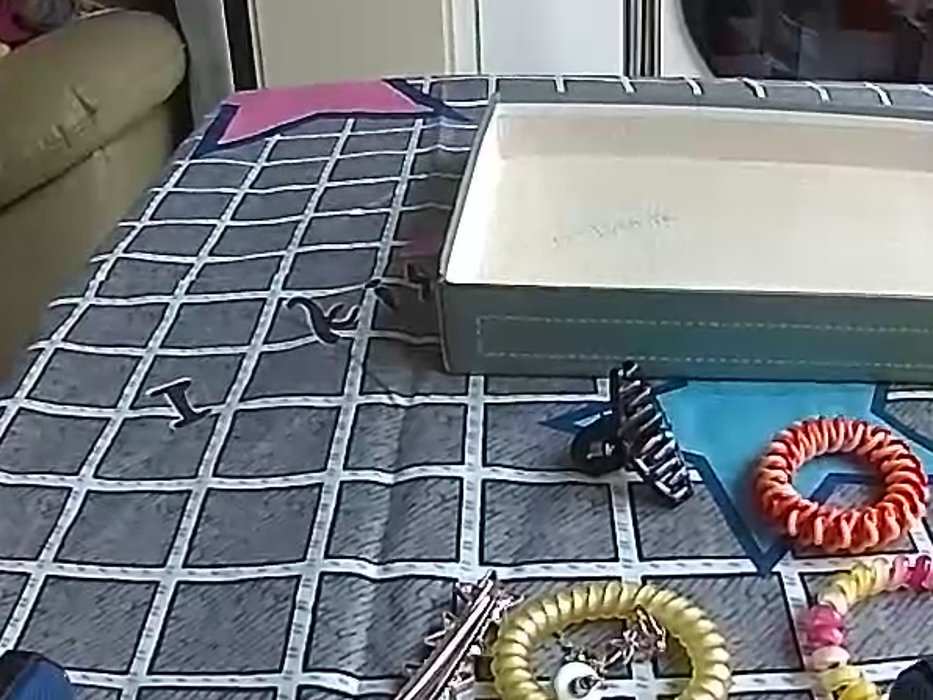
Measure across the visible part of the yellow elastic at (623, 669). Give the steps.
Physical size ≈ 5.6 cm
Opposite edges: (492, 669), (731, 669)
Size in pixels = 731 - 492 = 239 px
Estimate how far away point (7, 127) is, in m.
0.928
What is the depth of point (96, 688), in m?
0.228
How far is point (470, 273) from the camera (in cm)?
36.8
